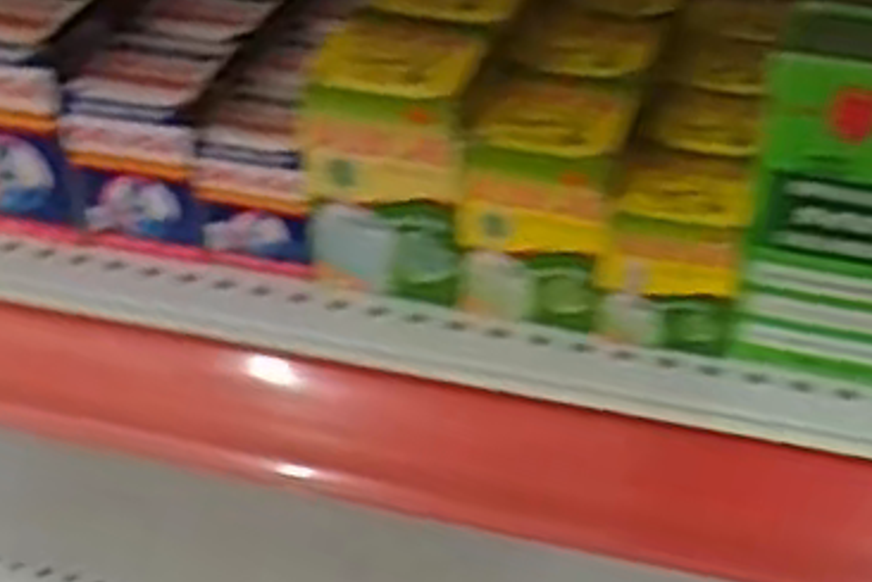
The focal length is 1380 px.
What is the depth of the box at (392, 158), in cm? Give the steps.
Edge pixels: (401, 17), (368, 292)
Physical span ≈ 8.1 cm
Span in the image = sqrt((401 - 368)^2 + (292 - 17)^2) = 277 px
Distance from the camera = focal length * physical span / span in the image = 1380 * 8.1 / 277 = 40.4 cm
